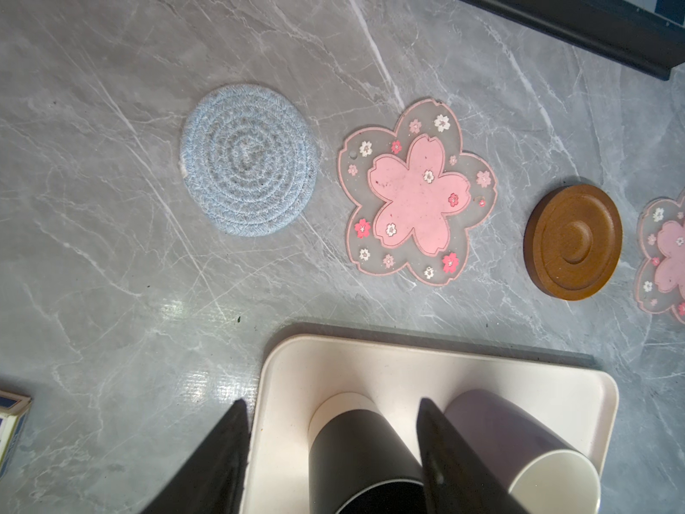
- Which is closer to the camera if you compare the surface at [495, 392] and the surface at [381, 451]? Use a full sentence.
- For the surface at [495, 392] versus the surface at [381, 451], closer to the camera is the surface at [381, 451].
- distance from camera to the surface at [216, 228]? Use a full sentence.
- The surface at [216, 228] has a depth from the camera of 22.7 cm.
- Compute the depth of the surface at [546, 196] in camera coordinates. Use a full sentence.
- The z-distance from the camera to the surface at [546, 196] is 29.1 cm.
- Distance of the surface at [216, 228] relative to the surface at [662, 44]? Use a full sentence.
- As the crow flies, the surface at [662, 44] to the surface at [216, 228] is 43.6 cm.
